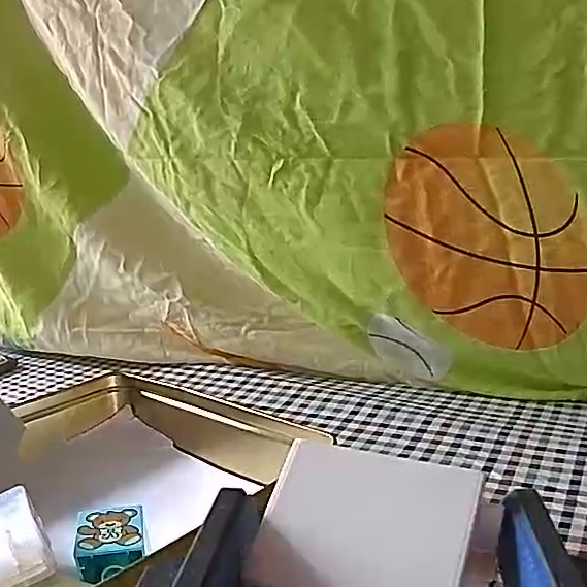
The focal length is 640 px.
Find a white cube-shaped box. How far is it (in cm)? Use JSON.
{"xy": [368, 549], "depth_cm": 10.4}
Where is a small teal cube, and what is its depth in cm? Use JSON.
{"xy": [110, 540], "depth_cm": 24.2}
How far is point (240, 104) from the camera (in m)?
0.45
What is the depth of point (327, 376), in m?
0.53
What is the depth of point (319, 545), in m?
0.10
